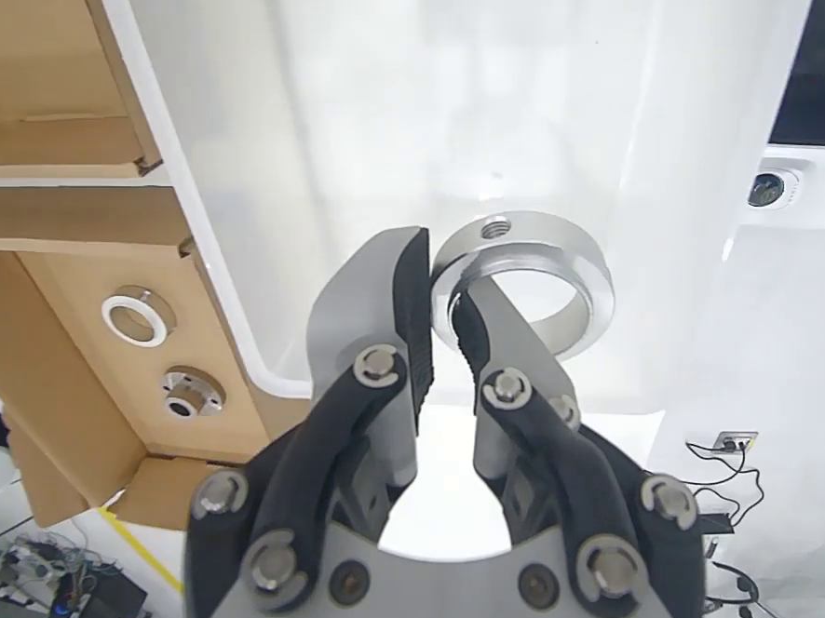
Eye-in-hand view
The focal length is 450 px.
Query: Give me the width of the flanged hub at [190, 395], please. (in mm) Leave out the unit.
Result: 45
